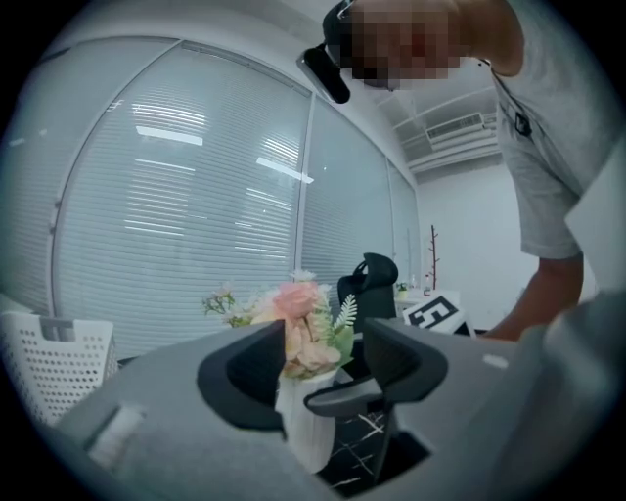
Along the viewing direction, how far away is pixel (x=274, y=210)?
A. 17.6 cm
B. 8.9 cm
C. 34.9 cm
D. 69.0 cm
D. 69.0 cm
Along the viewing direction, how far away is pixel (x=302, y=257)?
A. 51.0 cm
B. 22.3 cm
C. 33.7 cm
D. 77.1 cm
D. 77.1 cm
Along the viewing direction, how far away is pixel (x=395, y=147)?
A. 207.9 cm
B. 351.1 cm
A. 207.9 cm
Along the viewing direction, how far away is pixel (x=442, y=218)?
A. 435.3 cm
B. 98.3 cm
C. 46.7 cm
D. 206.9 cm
D. 206.9 cm
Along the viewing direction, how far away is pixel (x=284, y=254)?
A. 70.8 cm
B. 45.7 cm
A. 70.8 cm
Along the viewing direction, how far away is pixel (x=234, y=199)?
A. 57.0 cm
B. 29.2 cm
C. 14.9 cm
A. 57.0 cm
